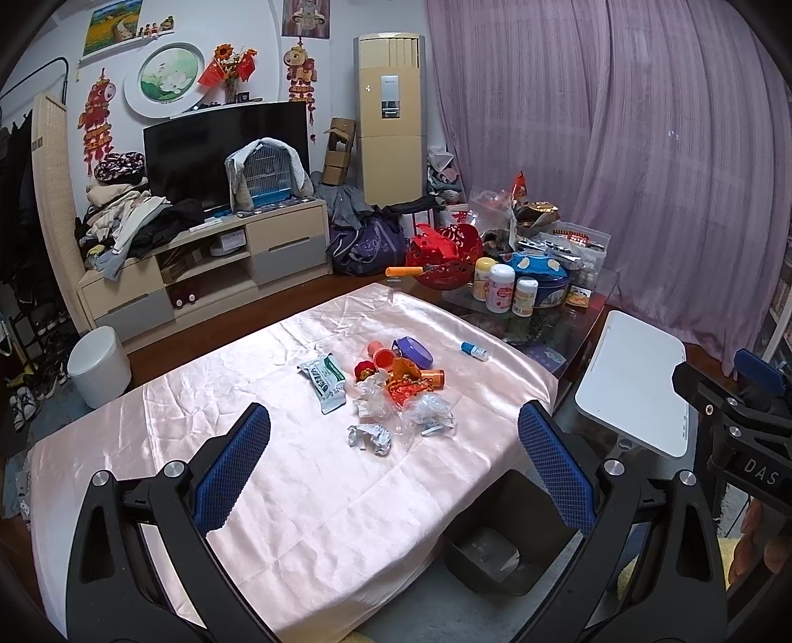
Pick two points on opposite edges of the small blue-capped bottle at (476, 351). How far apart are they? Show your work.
Physical span ≈ 5.8 cm
Edge pixels: (461, 344), (488, 358)
Apparent span = √((488 − 461)² + (358 − 344)²) = 30 px
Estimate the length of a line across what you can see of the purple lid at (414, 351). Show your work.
Physical span ≈ 7.6 cm
Edge pixels: (394, 340), (433, 363)
Apparent span = √((433 − 394)² + (363 − 340)²) = 45 px
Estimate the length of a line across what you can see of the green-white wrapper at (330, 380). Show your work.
Physical span ≈ 5.4 cm
Edge pixels: (314, 389), (343, 373)
Apparent span = √((343 − 314)² + (389 − 373)²) = 33 px
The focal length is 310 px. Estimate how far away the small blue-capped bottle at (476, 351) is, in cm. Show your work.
Depth = focal length × physical span ÷ apparent span = 310 × 5.8 ÷ 30 = 59.9 cm
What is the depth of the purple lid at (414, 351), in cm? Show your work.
Depth = focal length × physical span ÷ apparent span = 310 × 7.6 ÷ 45 = 52.4 cm
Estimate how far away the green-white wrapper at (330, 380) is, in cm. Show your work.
Depth = focal length × physical span ÷ apparent span = 310 × 5.4 ÷ 33 = 50.7 cm
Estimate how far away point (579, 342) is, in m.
0.585
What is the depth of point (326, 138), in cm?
191.3
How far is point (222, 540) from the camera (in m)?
0.247
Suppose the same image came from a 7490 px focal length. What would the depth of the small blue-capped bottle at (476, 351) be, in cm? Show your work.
Depth = focal length × physical span ÷ apparent span = 7490 × 5.8 ÷ 30 = 1448.1 cm
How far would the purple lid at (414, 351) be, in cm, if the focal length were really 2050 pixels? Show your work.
Depth = focal length × physical span ÷ apparent span = 2050 × 7.6 ÷ 45 = 346.2 cm
